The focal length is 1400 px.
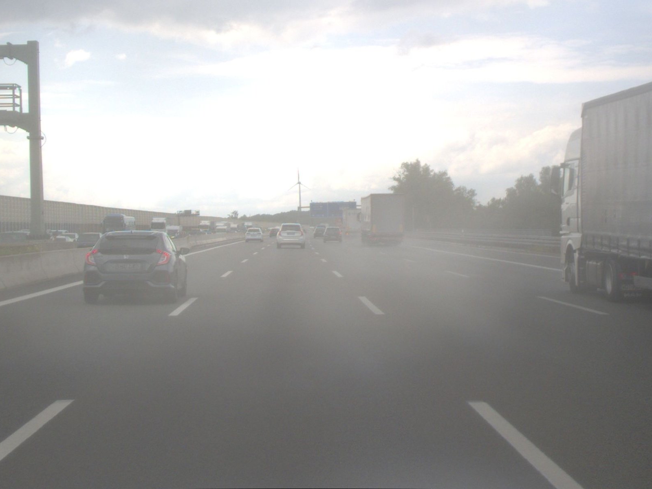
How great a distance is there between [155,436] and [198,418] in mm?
822

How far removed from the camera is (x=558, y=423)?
10588 millimetres

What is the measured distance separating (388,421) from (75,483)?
3320 millimetres

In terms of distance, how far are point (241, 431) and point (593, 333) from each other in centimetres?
992

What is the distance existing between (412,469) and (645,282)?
17.7m

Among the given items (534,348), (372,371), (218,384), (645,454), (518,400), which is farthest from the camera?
(534,348)

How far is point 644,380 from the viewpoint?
44.9 feet

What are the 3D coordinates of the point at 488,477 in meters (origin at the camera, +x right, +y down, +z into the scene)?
(0.98, 1.40, 8.45)

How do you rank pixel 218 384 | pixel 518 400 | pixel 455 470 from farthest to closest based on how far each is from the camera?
pixel 218 384 → pixel 518 400 → pixel 455 470

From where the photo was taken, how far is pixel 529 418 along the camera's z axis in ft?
36.4

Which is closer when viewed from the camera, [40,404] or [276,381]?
[40,404]

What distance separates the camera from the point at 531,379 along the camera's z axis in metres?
13.9

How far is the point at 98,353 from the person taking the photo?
16.4m

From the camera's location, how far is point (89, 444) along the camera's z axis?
9.48m

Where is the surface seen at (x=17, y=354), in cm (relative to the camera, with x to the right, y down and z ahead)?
(-363, 128, 1637)

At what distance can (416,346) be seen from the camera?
57.2 feet

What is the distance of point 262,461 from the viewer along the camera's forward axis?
29.3ft

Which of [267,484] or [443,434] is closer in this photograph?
[267,484]

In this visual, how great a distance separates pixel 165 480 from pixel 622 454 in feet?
10.4

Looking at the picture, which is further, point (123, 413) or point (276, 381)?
point (276, 381)

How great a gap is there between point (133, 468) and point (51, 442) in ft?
4.29

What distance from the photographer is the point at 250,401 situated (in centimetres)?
1184

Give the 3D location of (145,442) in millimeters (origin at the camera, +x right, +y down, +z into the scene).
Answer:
(-1264, 1377, 9747)
